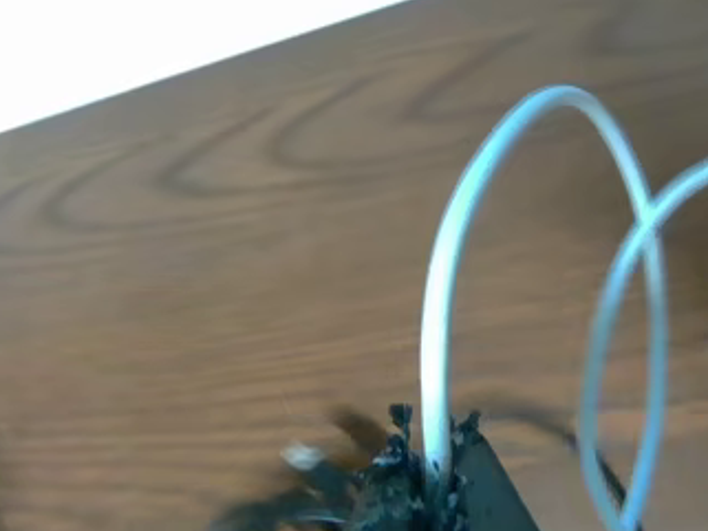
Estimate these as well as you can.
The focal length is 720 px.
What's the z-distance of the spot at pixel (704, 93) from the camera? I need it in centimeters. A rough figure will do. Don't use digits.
forty-two centimetres
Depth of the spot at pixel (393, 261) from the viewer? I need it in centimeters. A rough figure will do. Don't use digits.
forty-six centimetres
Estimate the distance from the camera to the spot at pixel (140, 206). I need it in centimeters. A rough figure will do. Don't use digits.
fifty-six centimetres
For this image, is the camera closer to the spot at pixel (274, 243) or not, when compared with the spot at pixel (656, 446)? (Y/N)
N
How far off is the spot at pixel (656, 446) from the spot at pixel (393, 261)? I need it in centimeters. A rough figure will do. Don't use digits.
nineteen centimetres
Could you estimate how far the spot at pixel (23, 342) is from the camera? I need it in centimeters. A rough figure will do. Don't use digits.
fifty-five centimetres
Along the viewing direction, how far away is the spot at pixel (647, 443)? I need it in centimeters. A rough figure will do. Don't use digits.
thirty-six centimetres
